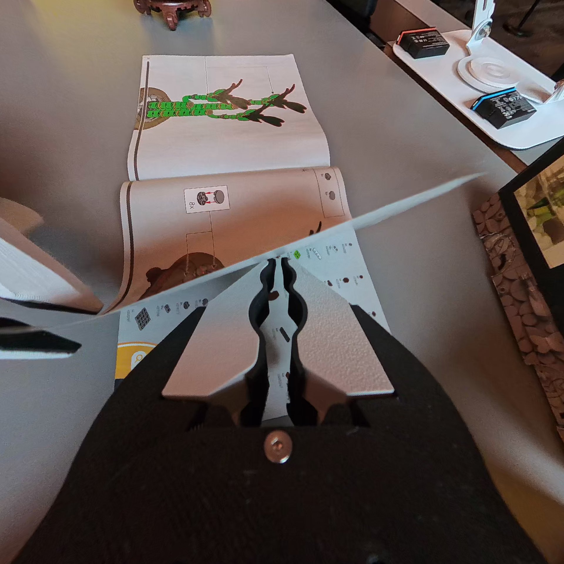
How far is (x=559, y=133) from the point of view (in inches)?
10.30

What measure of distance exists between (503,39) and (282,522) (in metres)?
3.322

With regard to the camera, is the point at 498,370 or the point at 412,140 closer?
the point at 498,370

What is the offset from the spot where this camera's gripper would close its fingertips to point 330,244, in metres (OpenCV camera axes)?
(0.040, -0.017, 0.035)

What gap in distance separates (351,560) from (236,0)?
56.0 cm

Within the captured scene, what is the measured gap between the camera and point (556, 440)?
0.142m

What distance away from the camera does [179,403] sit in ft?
0.205

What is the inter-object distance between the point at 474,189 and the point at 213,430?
288 millimetres

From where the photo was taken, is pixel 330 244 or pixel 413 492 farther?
pixel 330 244

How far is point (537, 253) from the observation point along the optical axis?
0.512 ft

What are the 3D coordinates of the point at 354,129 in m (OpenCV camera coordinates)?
(0.075, -0.158, 0.247)

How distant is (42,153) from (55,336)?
205mm

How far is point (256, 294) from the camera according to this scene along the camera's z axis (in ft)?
0.336

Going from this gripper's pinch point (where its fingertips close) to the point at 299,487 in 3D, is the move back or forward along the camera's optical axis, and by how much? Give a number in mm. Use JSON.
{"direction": "back", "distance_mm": 109}

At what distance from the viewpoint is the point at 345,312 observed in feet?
0.304

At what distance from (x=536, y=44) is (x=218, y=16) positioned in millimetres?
3143

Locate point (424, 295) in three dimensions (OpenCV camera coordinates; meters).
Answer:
(0.106, 0.010, 0.176)

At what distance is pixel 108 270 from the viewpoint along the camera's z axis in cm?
16.7

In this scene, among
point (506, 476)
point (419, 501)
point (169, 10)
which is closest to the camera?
point (419, 501)

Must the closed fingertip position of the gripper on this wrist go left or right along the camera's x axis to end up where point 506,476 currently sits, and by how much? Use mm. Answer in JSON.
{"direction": "right", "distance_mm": 128}

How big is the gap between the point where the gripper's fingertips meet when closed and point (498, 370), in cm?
16.2

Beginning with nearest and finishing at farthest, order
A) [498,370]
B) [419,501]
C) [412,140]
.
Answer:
[419,501] → [498,370] → [412,140]

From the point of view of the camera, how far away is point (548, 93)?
0.933 ft

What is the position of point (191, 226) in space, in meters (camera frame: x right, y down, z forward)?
(-0.071, -0.044, 0.185)

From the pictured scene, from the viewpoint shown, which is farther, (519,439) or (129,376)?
(519,439)

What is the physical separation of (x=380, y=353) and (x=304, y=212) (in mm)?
146

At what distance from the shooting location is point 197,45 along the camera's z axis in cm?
29.3
